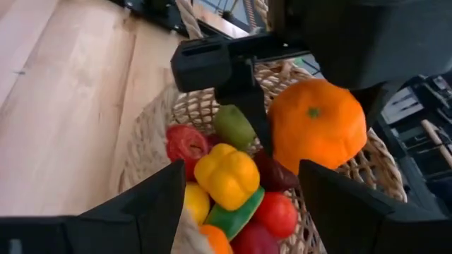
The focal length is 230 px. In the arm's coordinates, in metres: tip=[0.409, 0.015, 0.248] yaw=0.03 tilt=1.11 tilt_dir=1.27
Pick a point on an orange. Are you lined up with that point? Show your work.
Orange: at (318, 126)
Where the gripper would land if lowered straight down: (117, 249)
Offset right in the picture ≈ 0.061 m
Offset up in the picture ≈ 0.046 m
Picture right, in the arm's axes = (cos(yaw), sin(yaw)) = (cos(0.03), sin(0.03)) = (1.000, 0.030)
Picture up, in the arm's axes = (-sin(yaw), cos(yaw)) = (-0.030, 1.000)
Move = offset right × picture right + offset up × picture up = 0.061 × (1.000, 0.030) + 0.046 × (-0.030, 1.000) = (0.060, 0.048) m
Goal = tip + move = (0.409, 0.015) + (0.060, 0.048) = (0.469, 0.063) m
Length of the move = √(0.060² + 0.048²) = 0.077 m
Lined up (within 0.02 m)? 0.077 ≥ 0.02, so no
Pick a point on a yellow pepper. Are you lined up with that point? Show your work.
Yellow pepper: at (226, 175)
Where the gripper would land if lowered straight down: (117, 249)
Offset right in the picture ≈ 0.073 m
Offset up in the picture ≈ 0.066 m
Picture right, in the arm's axes = (cos(yaw), sin(yaw)) = (cos(0.03), sin(0.03)) = (1.000, 0.030)
Picture up, in the arm's axes = (-sin(yaw), cos(yaw)) = (-0.030, 1.000)
Move = offset right × picture right + offset up × picture up = 0.073 × (1.000, 0.030) + 0.066 × (-0.030, 1.000) = (0.071, 0.068) m
Goal = tip + move = (0.409, 0.015) + (0.071, 0.068) = (0.480, 0.083) m
Length of the move = √(0.071² + 0.068²) = 0.098 m
Lined up (within 0.02 m)? 0.098 ≥ 0.02, so no
